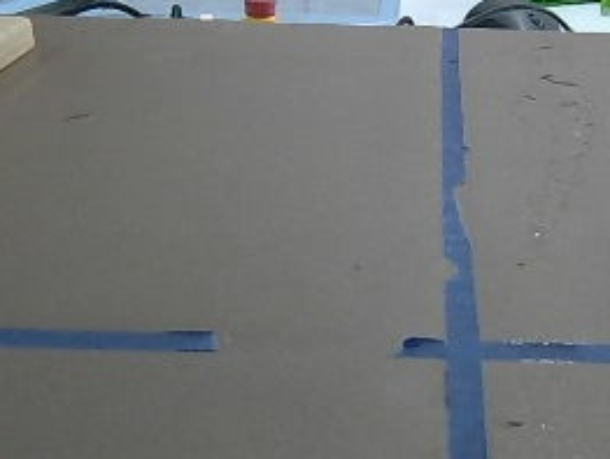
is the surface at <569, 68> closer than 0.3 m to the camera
No
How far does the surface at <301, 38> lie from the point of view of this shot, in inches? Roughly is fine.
26 in
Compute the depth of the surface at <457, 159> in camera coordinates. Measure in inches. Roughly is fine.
18 in
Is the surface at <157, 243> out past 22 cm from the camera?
Yes
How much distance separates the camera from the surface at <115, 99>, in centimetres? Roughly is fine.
54 cm
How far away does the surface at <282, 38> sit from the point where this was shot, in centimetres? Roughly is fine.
65 cm
